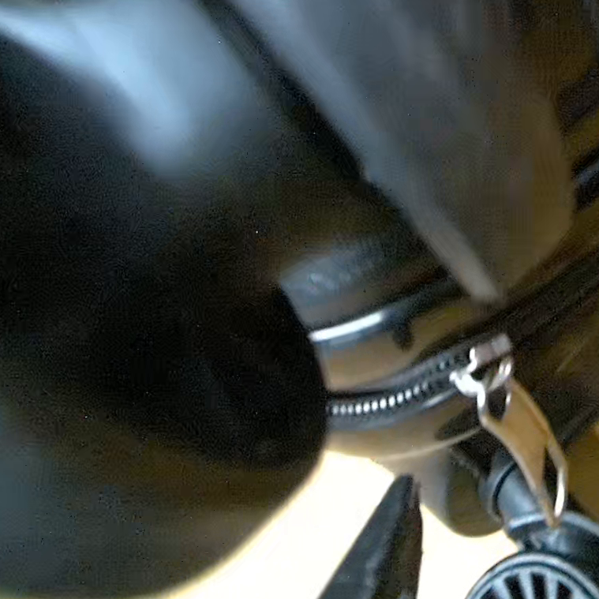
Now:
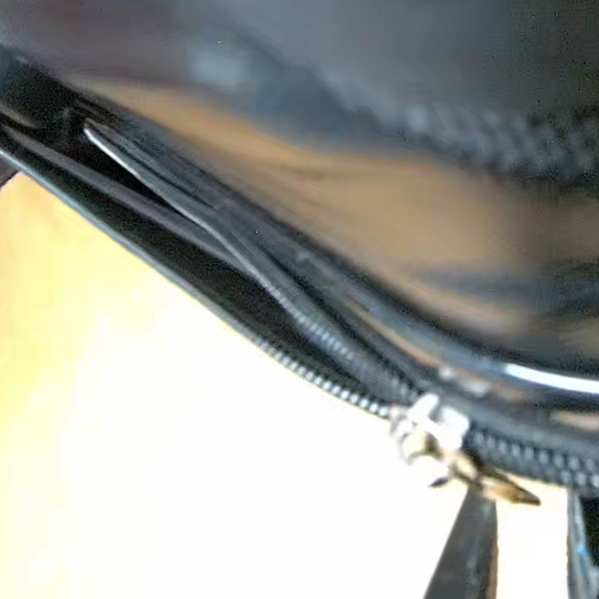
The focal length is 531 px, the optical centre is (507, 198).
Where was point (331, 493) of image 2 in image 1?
[370, 475]
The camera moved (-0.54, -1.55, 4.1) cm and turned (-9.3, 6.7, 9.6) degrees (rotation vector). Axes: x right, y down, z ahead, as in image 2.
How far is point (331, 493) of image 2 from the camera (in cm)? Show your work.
Match in image 1: (370, 475)
Lens distortion: small, but non-square pixels can throw off triangulation
Depth by eye ≈ 18.4 cm
